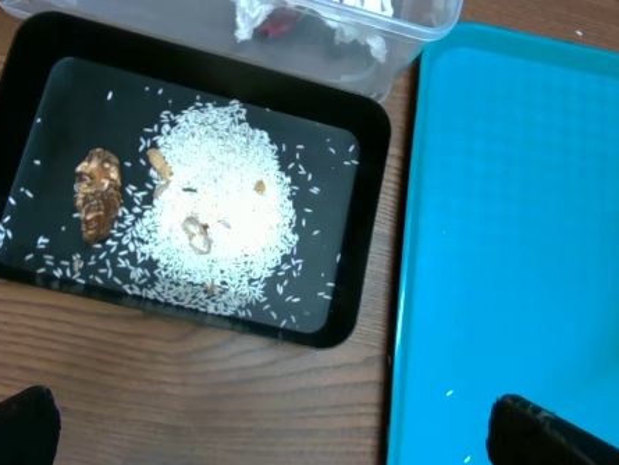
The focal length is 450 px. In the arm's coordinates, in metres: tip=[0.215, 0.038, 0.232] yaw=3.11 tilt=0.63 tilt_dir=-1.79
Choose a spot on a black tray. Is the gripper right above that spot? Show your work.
Black tray: pixel (61, 42)
Going straight down, the gripper lands at: (228, 351)
Gap right in the image ≈ -0.128 m
Gap up in the image ≈ 0.221 m
Image right, in the arm's axes = (cos(yaw), sin(yaw)) = (cos(3.11), sin(3.11)) = (-1.000, 0.032)
Image up, in the arm's axes = (-sin(yaw), cos(yaw)) = (-0.032, -1.000)
Move = gap right × image right + gap up × image up = -0.128 × (-1.000, 0.032) + 0.221 × (-0.032, -1.000) = (0.121, -0.225) m
Goal = tip + move = (0.215, 0.038) + (0.121, -0.225) = (0.336, -0.187) m
Length of the move = √(0.121² + (-0.225)²) = 0.255 m
Lined up (within 0.02 m)? 0.255 ≥ 0.02, so no
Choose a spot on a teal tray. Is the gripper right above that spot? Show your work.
Teal tray: pixel (566, 127)
Going straight down, the gripper lands at: (228, 351)
Gap right in the image ≈ 0.292 m
Gap up in the image ≈ 0.194 m
Image right, in the arm's axes = (cos(yaw), sin(yaw)) = (cos(3.11), sin(3.11)) = (-1.000, 0.032)
Image up, in the arm's axes = (-sin(yaw), cos(yaw)) = (-0.032, -1.000)
Move = gap right × image right + gap up × image up = 0.292 × (-1.000, 0.032) + 0.194 × (-0.032, -1.000) = (-0.298, -0.185) m
Goal = tip + move = (0.215, 0.038) + (-0.298, -0.185) = (-0.083, -0.147) m
Length of the move = √((-0.298)² + (-0.185)²) = 0.351 m
Lined up (within 0.02 m)? 0.351 ≥ 0.02, so no
